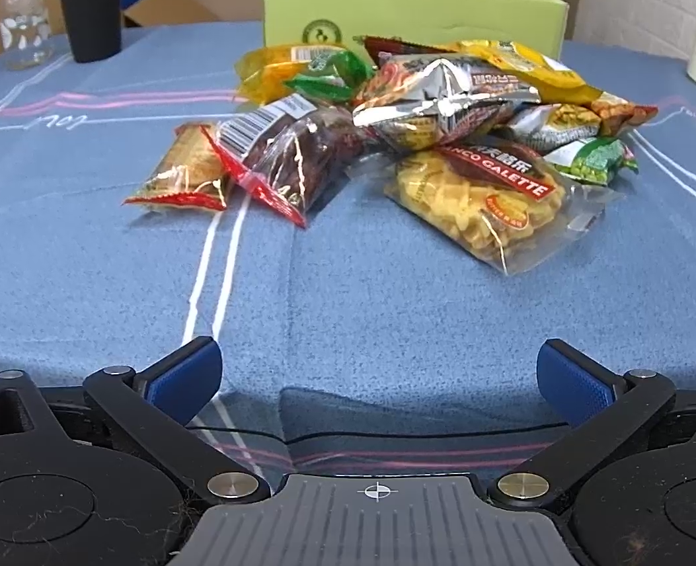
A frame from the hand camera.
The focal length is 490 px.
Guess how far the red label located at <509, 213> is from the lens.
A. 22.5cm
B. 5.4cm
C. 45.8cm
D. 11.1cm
A
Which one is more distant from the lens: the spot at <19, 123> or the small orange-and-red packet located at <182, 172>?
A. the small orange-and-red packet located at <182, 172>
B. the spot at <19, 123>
B
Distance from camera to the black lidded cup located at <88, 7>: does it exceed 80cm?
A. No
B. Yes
A
